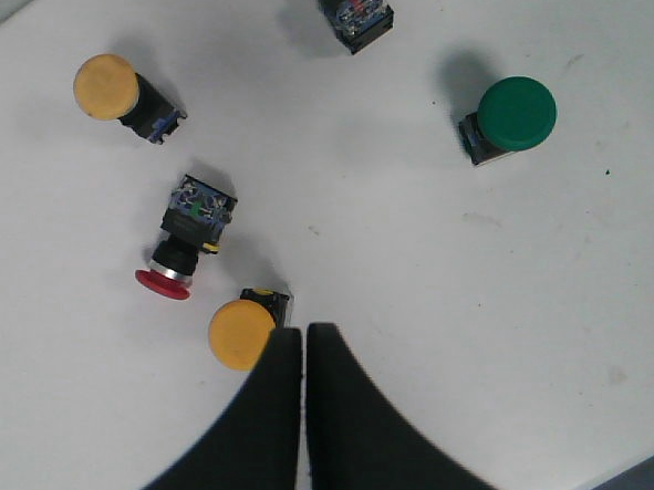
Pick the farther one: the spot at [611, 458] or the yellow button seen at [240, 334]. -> The spot at [611, 458].
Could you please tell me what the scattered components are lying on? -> They are lying on a pale, flat surface with a few faint marks.
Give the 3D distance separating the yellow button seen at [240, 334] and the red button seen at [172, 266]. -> 7.4 centimetres.
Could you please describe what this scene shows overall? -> Several push-button components with black bodies are scattered on a pale, slightly marked surface. Their visible caps are orange-yellow, red and green, and one more component is cut off at the top edge. The dark tips of a gripper reach in from the bottom of the view.
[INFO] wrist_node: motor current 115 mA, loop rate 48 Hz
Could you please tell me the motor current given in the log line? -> 115 mA
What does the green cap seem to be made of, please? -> It seems to be made of plastic.
